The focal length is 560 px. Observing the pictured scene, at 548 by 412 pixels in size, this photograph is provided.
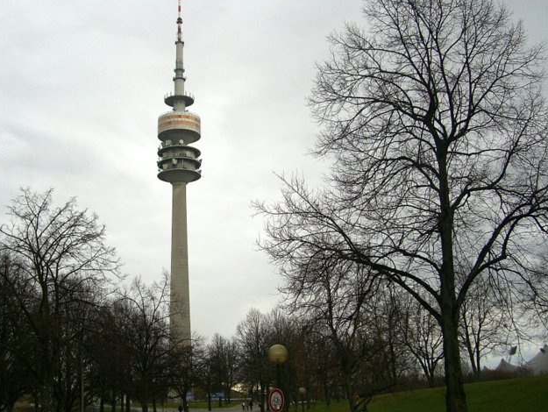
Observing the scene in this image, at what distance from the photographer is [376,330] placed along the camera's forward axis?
24827mm

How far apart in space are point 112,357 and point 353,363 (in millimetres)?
13262

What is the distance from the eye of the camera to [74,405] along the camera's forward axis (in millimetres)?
68633

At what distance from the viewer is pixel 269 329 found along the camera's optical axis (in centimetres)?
7913

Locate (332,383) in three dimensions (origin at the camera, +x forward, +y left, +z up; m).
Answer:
(51.91, -5.45, -16.50)

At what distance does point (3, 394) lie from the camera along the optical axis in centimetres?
3968

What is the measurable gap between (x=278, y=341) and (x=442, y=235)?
42521 millimetres

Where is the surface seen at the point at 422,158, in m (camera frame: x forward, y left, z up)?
(12.94, -3.42, 1.10)

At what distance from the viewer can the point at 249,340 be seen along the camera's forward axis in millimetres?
79197

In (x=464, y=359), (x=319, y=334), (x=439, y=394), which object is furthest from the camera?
(x=464, y=359)

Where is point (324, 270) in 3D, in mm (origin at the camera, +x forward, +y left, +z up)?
(12160, -1106, -1403)

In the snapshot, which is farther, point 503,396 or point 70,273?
point 503,396

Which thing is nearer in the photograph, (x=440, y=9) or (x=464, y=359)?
(x=440, y=9)

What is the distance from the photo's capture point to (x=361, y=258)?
12279mm

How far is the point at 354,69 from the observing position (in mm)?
13191

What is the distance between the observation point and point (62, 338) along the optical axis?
1002 inches

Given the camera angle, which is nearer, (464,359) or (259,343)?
(464,359)

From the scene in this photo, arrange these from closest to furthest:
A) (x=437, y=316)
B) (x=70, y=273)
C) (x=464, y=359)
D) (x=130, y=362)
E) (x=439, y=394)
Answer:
(x=437, y=316) < (x=70, y=273) < (x=130, y=362) < (x=439, y=394) < (x=464, y=359)

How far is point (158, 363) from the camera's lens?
33.3 meters

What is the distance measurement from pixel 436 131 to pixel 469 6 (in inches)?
117

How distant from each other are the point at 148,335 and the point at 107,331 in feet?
7.91

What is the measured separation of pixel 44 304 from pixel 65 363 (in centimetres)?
2262

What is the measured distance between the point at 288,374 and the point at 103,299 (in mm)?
23509
